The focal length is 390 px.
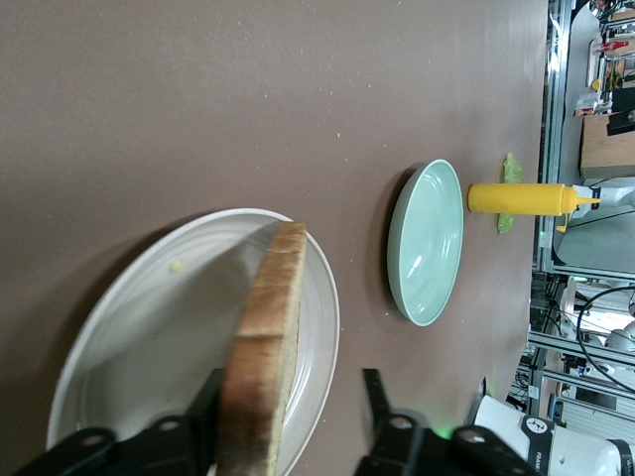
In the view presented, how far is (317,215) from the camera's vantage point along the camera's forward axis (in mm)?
324

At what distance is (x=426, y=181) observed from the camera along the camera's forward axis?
47.8 cm

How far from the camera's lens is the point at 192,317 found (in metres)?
0.229

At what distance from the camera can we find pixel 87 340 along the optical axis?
16.9 centimetres

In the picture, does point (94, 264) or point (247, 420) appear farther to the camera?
point (94, 264)

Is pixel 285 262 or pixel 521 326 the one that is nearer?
pixel 285 262

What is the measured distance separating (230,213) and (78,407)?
12.2 centimetres

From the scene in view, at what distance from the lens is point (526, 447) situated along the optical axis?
2.567 feet

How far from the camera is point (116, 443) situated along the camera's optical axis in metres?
0.111

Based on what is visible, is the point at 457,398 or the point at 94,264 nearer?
the point at 94,264

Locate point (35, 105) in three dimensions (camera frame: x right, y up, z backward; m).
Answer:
(-0.119, 0.057, -0.159)

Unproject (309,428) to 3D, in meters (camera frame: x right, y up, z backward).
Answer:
(-0.009, -0.152, -0.312)

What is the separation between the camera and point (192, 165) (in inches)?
8.75

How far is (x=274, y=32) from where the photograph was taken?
263 mm

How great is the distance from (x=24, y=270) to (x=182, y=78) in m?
0.124

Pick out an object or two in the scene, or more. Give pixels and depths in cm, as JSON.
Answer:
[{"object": "slice", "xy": [269, 338], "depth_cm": 13.5}, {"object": "plate", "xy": [150, 317], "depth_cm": 20.6}]

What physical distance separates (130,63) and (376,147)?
0.255 metres

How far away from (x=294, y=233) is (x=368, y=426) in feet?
0.368
